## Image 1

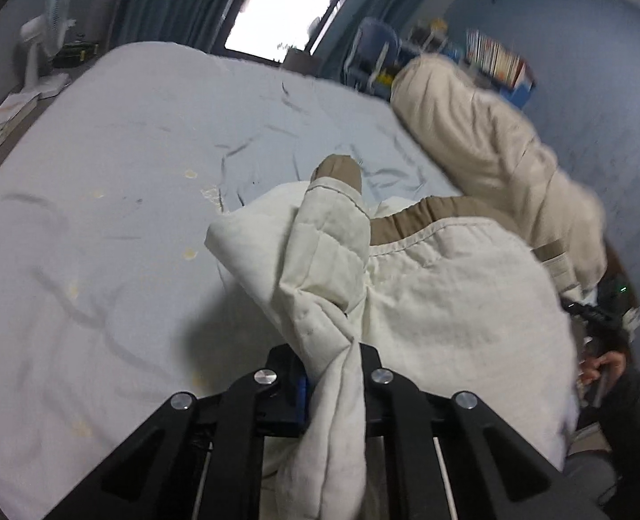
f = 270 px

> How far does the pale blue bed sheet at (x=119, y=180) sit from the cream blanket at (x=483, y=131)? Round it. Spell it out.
ninety-two centimetres
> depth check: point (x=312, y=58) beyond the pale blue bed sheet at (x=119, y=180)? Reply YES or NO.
YES
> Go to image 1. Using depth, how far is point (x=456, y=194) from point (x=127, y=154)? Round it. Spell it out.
eighty-three centimetres
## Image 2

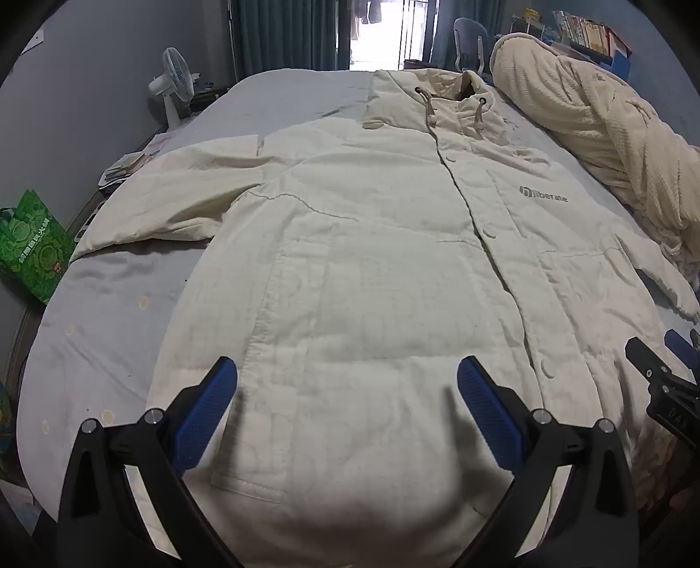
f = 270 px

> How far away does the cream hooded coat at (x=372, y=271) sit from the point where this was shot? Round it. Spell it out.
eighteen centimetres
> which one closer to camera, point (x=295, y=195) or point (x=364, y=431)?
point (x=364, y=431)
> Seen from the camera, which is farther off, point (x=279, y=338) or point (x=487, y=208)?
point (x=487, y=208)
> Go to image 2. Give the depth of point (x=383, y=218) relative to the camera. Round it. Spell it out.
twenty-three centimetres
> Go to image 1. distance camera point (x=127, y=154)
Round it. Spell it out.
twenty-five centimetres
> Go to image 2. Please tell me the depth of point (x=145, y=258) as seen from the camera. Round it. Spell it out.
twenty-two centimetres
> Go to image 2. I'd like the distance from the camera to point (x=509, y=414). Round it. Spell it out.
seven centimetres
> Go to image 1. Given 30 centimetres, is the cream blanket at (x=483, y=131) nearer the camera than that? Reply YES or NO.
NO
